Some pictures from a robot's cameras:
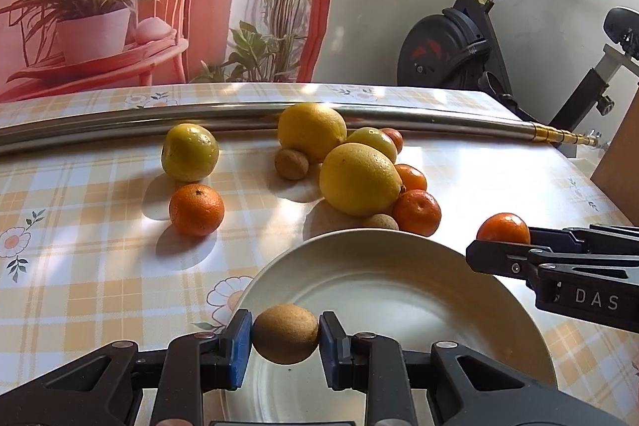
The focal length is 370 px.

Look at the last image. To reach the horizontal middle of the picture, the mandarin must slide right.
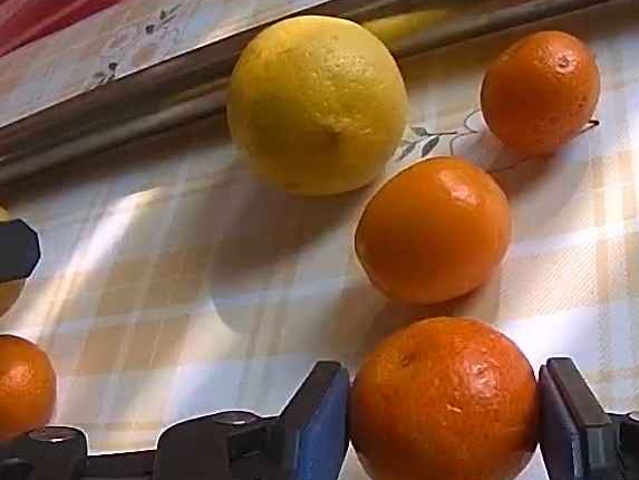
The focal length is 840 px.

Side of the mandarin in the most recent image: right.
